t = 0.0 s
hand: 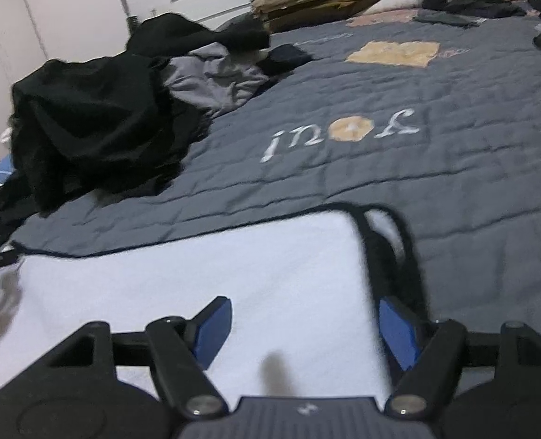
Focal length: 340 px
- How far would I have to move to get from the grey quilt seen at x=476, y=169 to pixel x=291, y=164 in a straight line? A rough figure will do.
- around 0.21 m
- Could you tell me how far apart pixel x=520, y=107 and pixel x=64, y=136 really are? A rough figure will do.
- around 0.63 m
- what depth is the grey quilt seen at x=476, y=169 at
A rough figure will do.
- around 0.30 m
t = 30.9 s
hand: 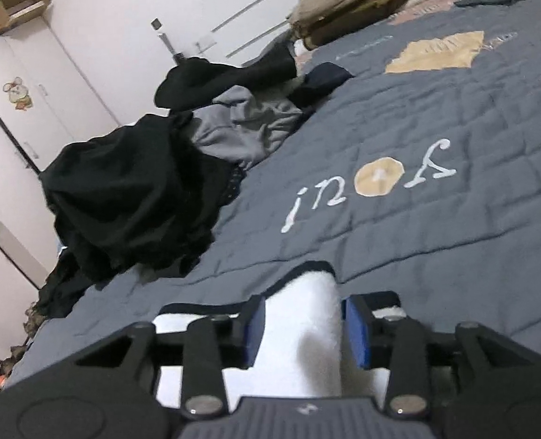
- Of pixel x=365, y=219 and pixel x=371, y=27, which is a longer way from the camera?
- pixel x=371, y=27
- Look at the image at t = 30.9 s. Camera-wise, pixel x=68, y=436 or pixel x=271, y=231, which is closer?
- pixel x=68, y=436
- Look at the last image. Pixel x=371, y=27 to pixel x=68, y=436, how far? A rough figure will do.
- around 1.21 m
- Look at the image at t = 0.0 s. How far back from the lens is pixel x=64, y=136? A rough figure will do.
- around 0.43 m
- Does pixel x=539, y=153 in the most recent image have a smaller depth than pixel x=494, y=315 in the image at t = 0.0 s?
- no
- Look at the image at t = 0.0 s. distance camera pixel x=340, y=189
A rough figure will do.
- around 0.34 m
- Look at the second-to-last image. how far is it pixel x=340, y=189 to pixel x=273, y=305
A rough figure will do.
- around 0.17 m
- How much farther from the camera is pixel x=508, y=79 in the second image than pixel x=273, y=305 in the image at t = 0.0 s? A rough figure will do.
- 0.13 m
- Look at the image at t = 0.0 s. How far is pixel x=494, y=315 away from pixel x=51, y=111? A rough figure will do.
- around 0.56 m
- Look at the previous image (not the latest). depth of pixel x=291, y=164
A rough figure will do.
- around 0.40 m
